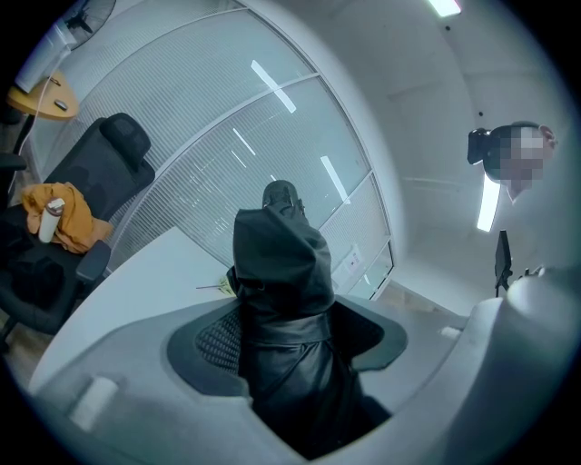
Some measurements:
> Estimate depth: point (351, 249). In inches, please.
58.5 inches
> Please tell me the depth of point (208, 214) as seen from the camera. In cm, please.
79.7 centimetres
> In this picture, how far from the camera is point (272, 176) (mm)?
915 millimetres
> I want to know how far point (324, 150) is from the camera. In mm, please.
1036 millimetres
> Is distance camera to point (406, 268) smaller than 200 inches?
yes
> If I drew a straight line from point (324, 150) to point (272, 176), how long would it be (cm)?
52.2 centimetres
